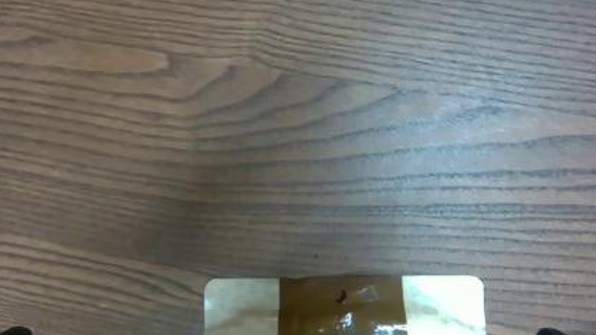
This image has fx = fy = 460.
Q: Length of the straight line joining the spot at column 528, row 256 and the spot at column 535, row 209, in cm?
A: 2.6 centimeters
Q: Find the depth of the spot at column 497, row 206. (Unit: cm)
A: 25.5 centimeters
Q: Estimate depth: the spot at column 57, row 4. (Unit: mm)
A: 270 millimeters
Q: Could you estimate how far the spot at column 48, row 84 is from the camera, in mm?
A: 271 millimeters
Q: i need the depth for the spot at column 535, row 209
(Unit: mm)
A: 254 millimeters
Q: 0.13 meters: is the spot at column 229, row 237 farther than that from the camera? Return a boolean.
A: true
